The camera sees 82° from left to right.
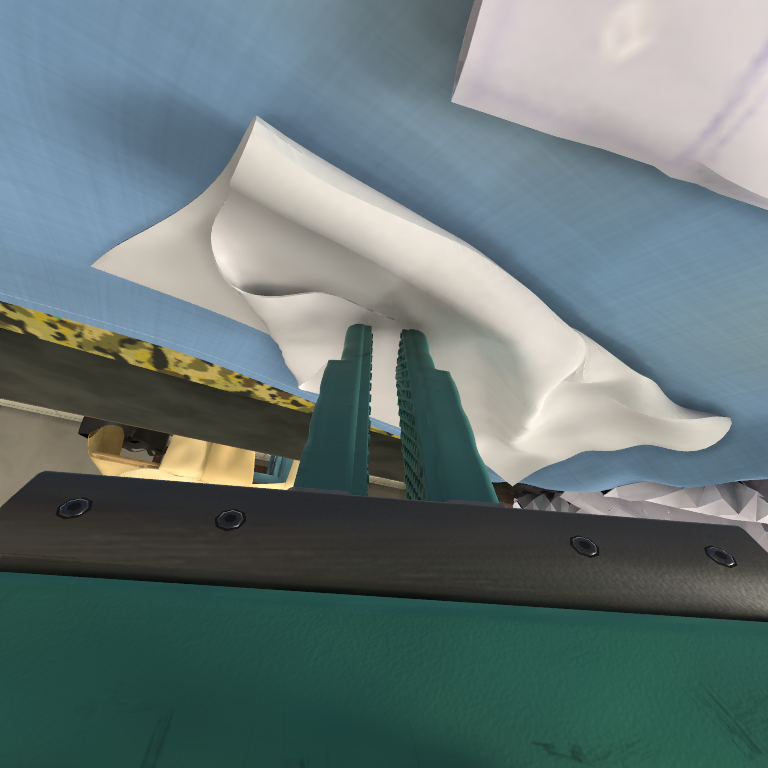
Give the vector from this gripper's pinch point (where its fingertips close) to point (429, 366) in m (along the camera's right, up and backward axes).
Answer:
(0.017, -0.009, 0.043)

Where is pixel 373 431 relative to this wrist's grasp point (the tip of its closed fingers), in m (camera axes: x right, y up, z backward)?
(-0.008, -0.053, -0.139)

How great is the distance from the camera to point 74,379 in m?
0.32

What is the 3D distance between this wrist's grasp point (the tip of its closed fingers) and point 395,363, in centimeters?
3.1

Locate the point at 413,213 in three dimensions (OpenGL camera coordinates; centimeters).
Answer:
(0.9, 5.2, -13.4)

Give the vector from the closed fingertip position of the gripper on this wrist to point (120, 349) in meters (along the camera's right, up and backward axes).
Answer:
(-0.158, 0.005, -0.057)

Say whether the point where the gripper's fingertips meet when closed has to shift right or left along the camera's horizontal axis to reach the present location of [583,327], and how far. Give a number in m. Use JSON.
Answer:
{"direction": "right", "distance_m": 0.088}

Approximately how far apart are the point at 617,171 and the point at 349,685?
0.466ft

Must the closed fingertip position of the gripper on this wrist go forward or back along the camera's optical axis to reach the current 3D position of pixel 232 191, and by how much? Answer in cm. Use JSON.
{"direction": "back", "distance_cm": 6.2}

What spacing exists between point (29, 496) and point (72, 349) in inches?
9.79

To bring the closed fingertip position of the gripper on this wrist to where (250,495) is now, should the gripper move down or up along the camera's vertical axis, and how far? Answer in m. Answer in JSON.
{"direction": "down", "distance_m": 0.035}

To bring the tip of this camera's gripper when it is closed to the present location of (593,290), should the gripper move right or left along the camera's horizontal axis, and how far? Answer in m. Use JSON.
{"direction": "right", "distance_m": 0.082}

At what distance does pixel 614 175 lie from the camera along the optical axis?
0.421 feet

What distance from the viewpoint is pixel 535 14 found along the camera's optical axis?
8.7 centimetres

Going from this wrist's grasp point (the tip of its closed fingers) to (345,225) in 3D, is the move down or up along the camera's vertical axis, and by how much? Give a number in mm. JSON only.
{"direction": "up", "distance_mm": 30}

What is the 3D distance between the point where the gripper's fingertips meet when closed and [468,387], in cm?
6.9

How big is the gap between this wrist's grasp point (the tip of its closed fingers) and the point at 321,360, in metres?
0.05

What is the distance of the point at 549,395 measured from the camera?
0.788ft

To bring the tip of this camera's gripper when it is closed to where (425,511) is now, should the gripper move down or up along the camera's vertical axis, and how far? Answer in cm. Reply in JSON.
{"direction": "down", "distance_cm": 3.8}

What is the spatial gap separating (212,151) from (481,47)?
85mm
